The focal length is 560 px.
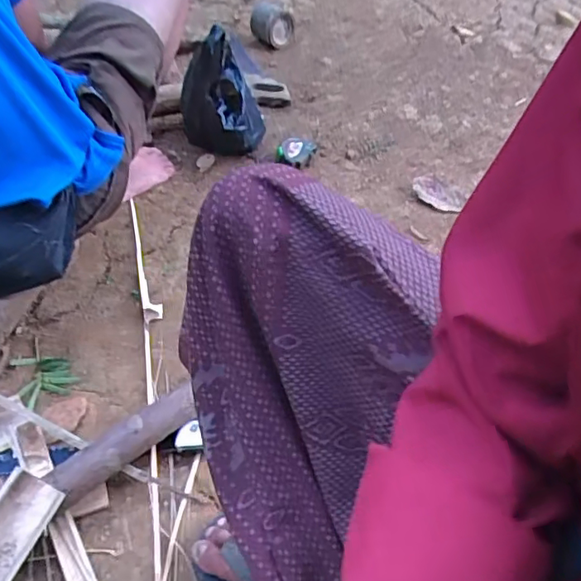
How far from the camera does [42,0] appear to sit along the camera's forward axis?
5.077 ft

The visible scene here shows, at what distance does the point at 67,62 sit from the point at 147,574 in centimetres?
65.9

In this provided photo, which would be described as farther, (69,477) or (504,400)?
(69,477)

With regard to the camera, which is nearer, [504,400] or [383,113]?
[504,400]

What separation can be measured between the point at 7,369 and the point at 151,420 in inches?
10.24

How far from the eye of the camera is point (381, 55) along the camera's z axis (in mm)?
1474

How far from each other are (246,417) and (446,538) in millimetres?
186

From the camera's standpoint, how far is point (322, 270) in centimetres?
37.7

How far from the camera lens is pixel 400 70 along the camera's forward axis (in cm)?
142.5

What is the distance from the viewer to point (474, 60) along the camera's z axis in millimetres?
1486

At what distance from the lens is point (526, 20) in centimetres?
172.5

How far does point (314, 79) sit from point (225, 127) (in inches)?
15.99

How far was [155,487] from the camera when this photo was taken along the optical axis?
2.239 feet

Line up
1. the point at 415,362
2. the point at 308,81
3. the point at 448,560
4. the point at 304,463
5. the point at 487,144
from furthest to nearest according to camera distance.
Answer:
the point at 308,81 → the point at 487,144 → the point at 304,463 → the point at 415,362 → the point at 448,560

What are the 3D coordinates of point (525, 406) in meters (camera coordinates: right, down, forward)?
(0.108, 0.054, 0.260)

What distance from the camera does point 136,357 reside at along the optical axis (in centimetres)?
83.1

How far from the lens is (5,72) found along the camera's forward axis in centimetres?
60.7

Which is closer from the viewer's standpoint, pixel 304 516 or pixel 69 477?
pixel 304 516

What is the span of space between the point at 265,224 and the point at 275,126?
0.927 metres

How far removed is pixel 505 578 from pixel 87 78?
2.455 ft

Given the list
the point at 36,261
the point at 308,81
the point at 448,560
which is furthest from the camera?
the point at 308,81

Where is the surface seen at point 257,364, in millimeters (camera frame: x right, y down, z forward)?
(-24, 53, 408)

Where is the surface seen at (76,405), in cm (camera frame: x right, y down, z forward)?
(-28.9, 15.6, 76.2)
